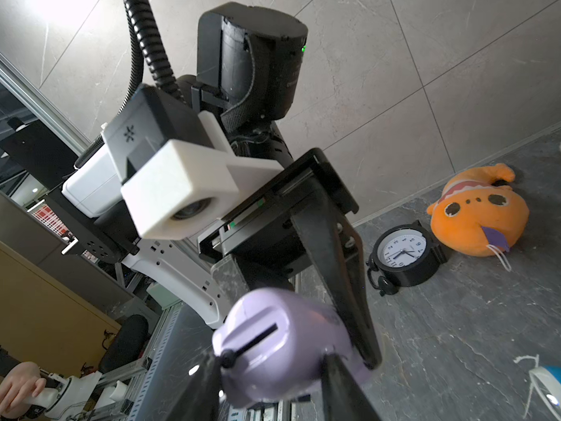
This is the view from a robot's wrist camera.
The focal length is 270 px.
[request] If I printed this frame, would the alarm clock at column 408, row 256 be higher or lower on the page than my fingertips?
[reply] Higher
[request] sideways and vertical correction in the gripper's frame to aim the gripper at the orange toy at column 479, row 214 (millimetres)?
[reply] Right by 285 mm, down by 81 mm
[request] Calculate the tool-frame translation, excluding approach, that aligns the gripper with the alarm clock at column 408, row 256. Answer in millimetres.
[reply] Right by 231 mm, down by 183 mm
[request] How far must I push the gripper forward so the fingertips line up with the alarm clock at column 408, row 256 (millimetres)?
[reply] 324 mm
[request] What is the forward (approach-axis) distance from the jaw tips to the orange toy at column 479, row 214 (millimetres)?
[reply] 272 mm
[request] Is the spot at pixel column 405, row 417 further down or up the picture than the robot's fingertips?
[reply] Down
